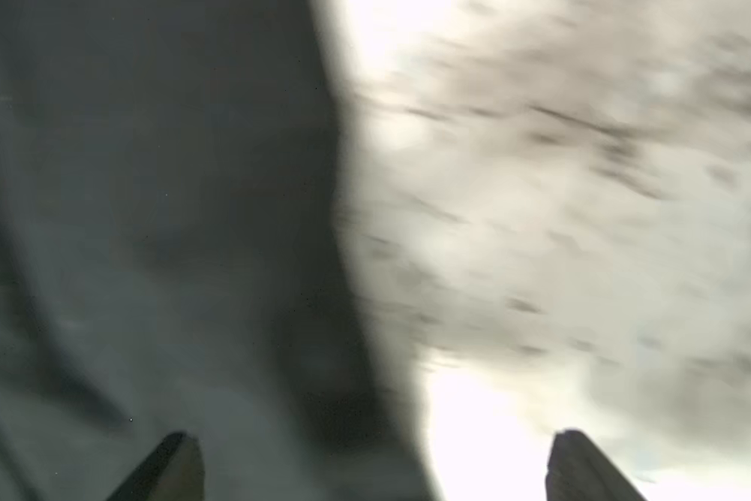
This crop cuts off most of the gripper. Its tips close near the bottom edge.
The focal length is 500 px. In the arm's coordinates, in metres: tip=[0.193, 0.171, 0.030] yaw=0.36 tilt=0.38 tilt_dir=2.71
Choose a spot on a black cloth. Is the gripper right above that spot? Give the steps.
Black cloth: pixel (9, 107)
Going straight down, the gripper lands at: (416, 380)
Offset right in the image ≈ -0.098 m
Offset up in the image ≈ 0.060 m
Image right, in the arm's axes = (cos(yaw), sin(yaw)) = (cos(0.36), sin(0.36)) = (0.936, 0.352)
Image up, in the arm's axes = (-sin(yaw), cos(yaw)) = (-0.352, 0.936)
Move = offset right × image right + offset up × image up = -0.098 × (0.936, 0.352) + 0.060 × (-0.352, 0.936) = (-0.113, 0.022) m
New position = tip + move = (0.193, 0.171) + (-0.113, 0.022) = (0.080, 0.193) m
Distance to move = √((-0.113)² + 0.022²) = 0.115 m
Lined up (within 0.02 m)? 0.115 ≥ 0.02, so no
